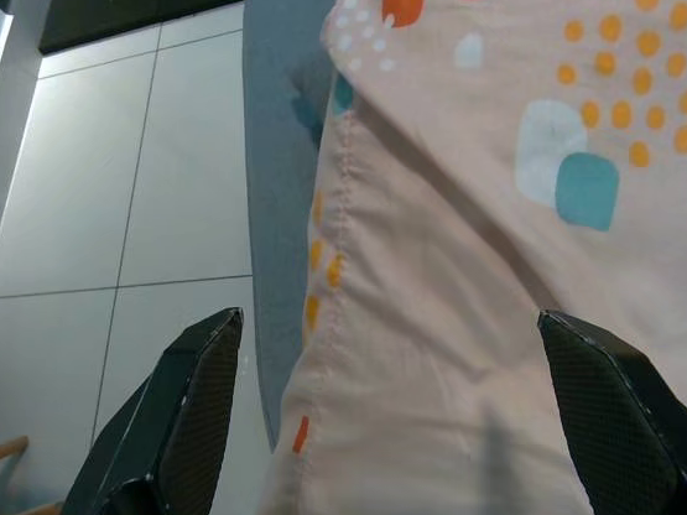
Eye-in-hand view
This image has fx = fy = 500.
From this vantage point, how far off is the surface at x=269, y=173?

That's 0.490 meters.

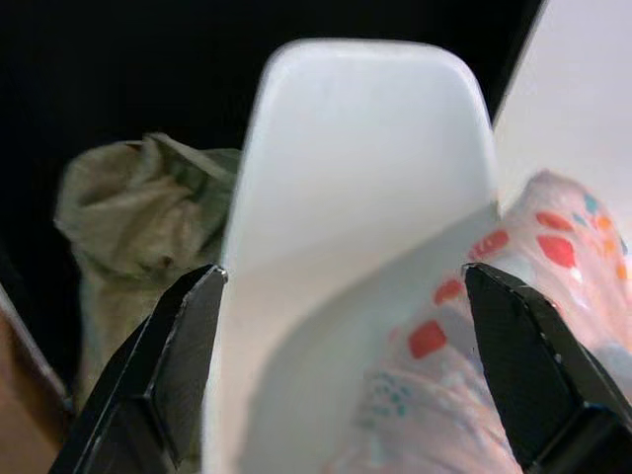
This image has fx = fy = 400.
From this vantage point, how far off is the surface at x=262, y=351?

That's 0.455 meters.

